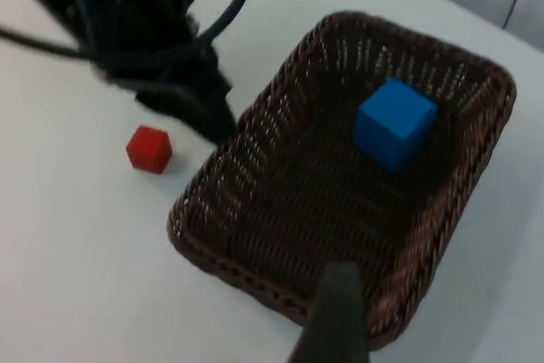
**The basket less wide than 100mm?**
No

**What's the z-distance of the basket from the camera? Roughly is fine.**
481mm

